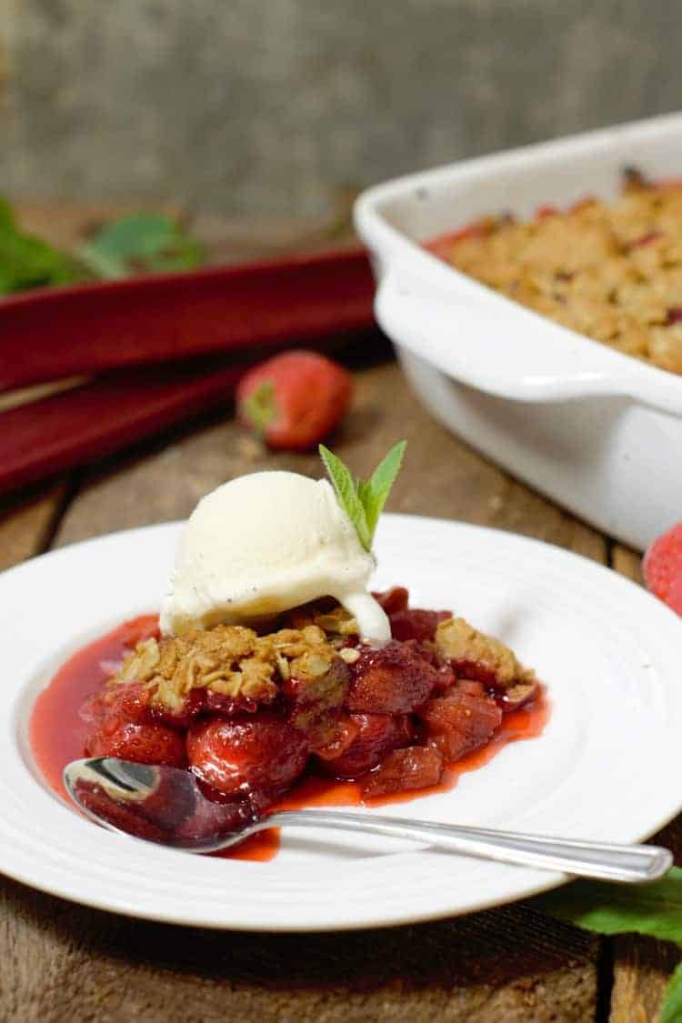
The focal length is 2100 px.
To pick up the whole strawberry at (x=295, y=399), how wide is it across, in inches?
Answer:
1.5 in.
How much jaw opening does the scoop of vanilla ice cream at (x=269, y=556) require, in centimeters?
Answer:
5.4 cm.
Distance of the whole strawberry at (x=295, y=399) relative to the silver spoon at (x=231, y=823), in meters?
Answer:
0.305 m.
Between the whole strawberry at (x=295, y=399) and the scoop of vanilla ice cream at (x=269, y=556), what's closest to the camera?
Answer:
The scoop of vanilla ice cream.
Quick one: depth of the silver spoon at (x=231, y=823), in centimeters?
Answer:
52.8 cm.
